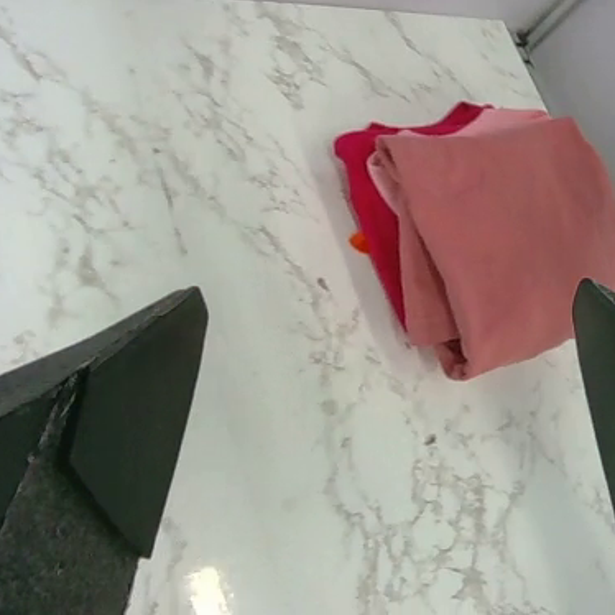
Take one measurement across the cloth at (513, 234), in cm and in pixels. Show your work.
True span ≈ 21.0 cm
Endpoints: (496, 131), (533, 355)
Span in pixels = √((533 − 496)² + (355 − 131)²) = 227 px
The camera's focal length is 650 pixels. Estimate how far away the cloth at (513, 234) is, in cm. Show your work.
Depth = focal length × true span ÷ span in pixels = 650 × 21.0 ÷ 227 = 60.1 cm
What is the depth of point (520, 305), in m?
0.534
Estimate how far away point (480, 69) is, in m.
0.816
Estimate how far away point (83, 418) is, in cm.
9.1
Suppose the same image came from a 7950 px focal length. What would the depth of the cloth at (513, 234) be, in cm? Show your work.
Depth = focal length × true span ÷ span in pixels = 7950 × 21.0 ÷ 227 = 735.5 cm
